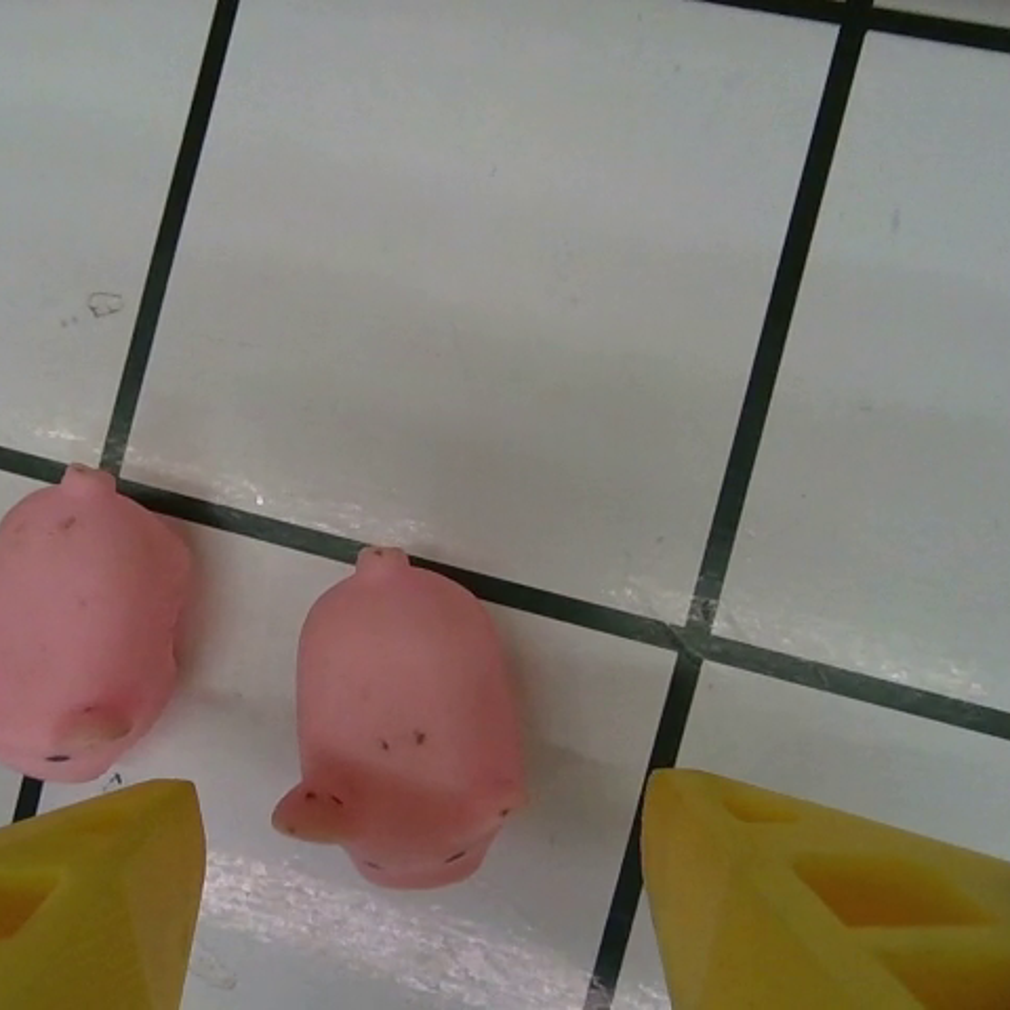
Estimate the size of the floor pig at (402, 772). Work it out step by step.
Real size ~ 4.3 cm
Endpoints: (385, 884), (434, 572)
Size in the image = sqrt((434 - 385)**2 + (884 - 572)**2) = 316 px
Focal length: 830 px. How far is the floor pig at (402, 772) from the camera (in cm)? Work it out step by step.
Distance from the camera = focal length * real size / size in the image = 830 * 4.3 / 316 = 11.3 cm
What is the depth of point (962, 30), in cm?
12.5
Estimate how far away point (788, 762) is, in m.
0.127
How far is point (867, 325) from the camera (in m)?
0.127
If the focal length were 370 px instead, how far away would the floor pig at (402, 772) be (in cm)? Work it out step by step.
Distance from the camera = focal length * real size / size in the image = 370 * 4.3 / 316 = 5.0 cm
